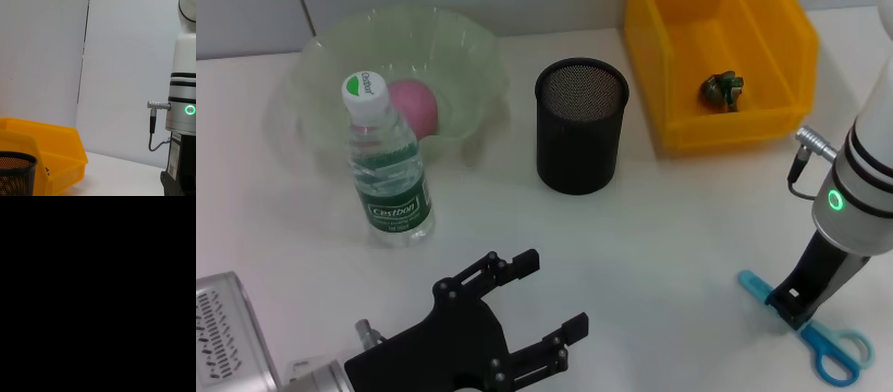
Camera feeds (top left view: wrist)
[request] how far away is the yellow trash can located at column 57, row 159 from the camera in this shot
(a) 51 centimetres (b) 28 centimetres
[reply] a
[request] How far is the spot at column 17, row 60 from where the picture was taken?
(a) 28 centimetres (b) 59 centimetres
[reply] b
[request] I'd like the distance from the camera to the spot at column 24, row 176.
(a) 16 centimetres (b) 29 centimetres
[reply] b
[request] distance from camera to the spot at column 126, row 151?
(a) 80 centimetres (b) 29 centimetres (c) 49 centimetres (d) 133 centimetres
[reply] a
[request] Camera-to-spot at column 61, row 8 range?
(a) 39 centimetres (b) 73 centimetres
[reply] b
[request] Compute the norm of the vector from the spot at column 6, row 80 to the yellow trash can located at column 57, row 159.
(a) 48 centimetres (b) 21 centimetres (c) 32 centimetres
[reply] b
